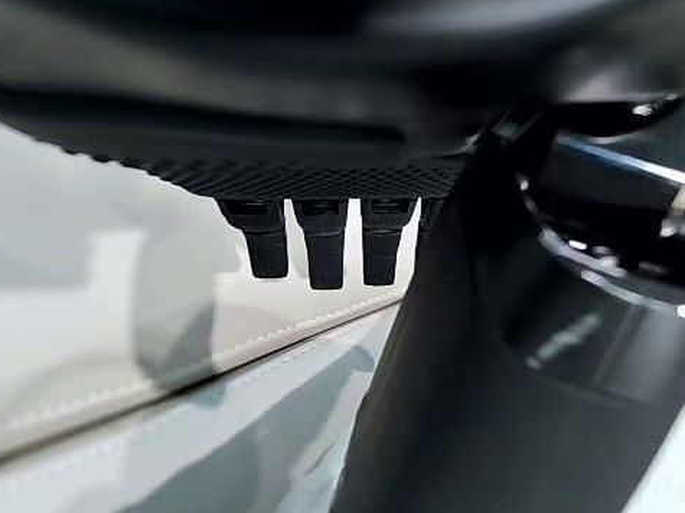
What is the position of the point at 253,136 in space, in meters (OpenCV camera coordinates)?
(-0.014, -0.019, 0.070)

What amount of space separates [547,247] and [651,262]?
0.017m

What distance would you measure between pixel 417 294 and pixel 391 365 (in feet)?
0.059

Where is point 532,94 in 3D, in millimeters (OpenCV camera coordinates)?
(26, -22, 58)

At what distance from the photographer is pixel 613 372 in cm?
6.1

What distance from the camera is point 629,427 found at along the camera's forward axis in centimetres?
6.5

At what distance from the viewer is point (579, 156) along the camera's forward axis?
0.064m

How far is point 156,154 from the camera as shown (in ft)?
0.244

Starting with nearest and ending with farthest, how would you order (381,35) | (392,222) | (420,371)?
(381,35), (420,371), (392,222)

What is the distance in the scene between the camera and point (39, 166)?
18.4 cm

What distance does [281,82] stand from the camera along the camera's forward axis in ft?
0.195

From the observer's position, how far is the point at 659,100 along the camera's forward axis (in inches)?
2.34

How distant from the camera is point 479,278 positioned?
2.78 inches

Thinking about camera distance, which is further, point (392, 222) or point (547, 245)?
point (392, 222)

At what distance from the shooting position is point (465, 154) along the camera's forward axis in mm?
76

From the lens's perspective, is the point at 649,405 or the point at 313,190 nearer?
the point at 649,405

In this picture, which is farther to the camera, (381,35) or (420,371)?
(420,371)

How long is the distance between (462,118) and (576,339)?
3.6cm

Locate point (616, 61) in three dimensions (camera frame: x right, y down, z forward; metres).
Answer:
(0.035, -0.025, 0.053)

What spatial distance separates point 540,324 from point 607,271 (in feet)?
0.040

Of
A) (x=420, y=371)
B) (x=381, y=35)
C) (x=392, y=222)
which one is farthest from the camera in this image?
(x=392, y=222)

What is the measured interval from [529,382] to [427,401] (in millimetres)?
20
